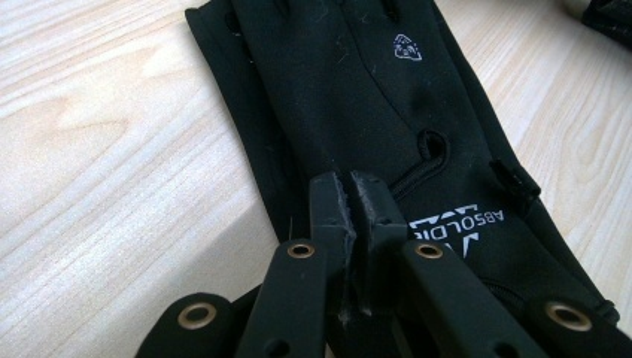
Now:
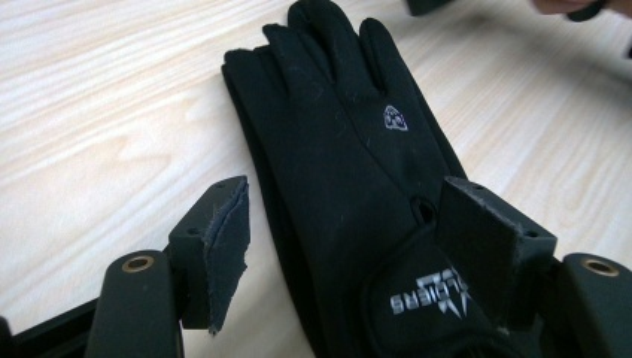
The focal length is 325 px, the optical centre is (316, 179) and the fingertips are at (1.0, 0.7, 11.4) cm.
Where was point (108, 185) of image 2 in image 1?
[47, 161]
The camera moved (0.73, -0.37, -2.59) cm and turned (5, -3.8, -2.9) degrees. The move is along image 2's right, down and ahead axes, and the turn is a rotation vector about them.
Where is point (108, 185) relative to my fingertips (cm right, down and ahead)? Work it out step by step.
In image 1: (47, 161)
Lens distortion: small
Without the rotation = (47, 161) rotated by (-5, 3.8, 2.9) degrees = (83, 177)
Parallax in x = 83 - 108 = -25 px
Pixels from centre = 83 - 316 = -233 px
Depth = (focal length · move right - pixels from centre · move ahead) / parallax = (325 · 0.73 - (-233) · (-2.59)) / (-25) = (237.25 - 603.47) / (-25) = -366.22 / (-25) = 14.6 cm
Right of the camera ≈ -9.5 cm
Down from the camera ≈ 0.3 cm
From the fingertips = (right, down, depth) - fingertips = (-9.5, 0.3, 14.6) - (1.0, 0.7, 11.4) = (-10.5, -0.4, 3.2) cm
If I closed now, would that point be between the fingertips? no
